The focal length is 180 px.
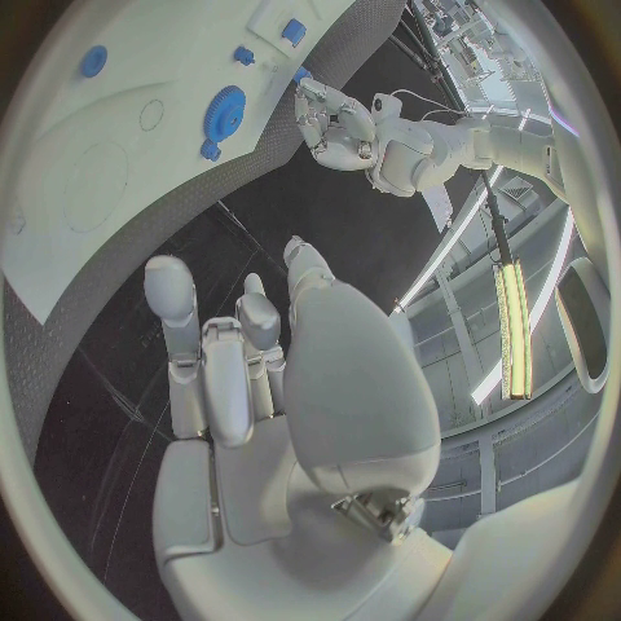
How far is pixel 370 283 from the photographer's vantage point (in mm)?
1051

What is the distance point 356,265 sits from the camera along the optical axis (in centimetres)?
100.4

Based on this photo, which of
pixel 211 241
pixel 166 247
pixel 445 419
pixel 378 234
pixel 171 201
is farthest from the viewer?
pixel 445 419

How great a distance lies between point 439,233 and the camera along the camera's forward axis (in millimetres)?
935

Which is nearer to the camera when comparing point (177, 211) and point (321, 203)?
point (177, 211)

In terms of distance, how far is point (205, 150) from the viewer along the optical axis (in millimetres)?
161

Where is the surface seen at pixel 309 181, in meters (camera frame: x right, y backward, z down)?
(0.026, -0.799, -0.520)

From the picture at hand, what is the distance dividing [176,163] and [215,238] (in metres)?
0.681

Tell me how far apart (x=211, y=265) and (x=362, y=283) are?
2.798 ft

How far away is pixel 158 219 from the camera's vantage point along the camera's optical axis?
16.8 cm

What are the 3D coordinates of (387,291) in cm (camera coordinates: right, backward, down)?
(54.5, -107.5, -9.4)

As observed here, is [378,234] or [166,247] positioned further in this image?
[378,234]

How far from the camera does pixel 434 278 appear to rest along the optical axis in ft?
7.803

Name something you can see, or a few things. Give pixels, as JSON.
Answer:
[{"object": "task board", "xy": [78, 194]}, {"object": "round blue gear", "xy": [224, 113]}]

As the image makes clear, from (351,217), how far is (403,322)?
2.223 metres

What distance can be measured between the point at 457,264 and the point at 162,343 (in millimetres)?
3863

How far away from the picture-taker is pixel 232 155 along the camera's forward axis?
24.1 cm

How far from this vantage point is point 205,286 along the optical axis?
0.692 meters
